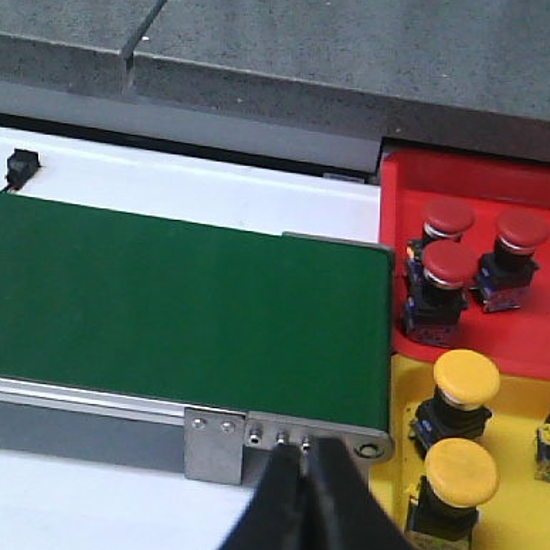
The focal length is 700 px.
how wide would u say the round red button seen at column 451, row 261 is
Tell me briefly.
Approximately 37mm.
